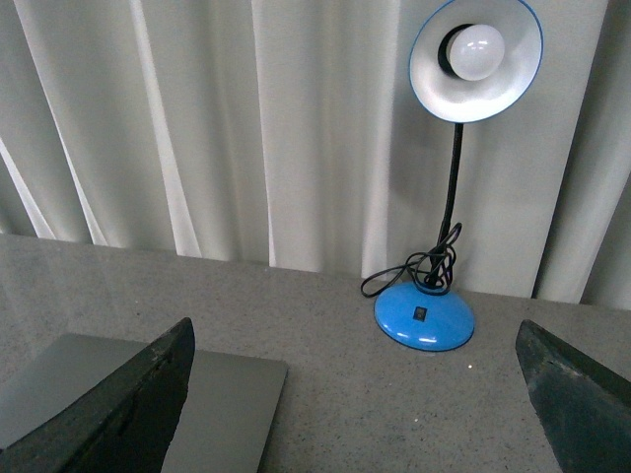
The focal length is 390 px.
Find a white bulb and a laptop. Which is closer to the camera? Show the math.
White bulb: pixel (476, 49), depth ≈ 35.5 cm
Laptop: pixel (229, 409), depth ≈ 41.8 cm
Comparison: 35.5 < 41.8
Answer: white bulb
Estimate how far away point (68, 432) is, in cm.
6.3
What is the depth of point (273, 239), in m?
0.648
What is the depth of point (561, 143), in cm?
48.1
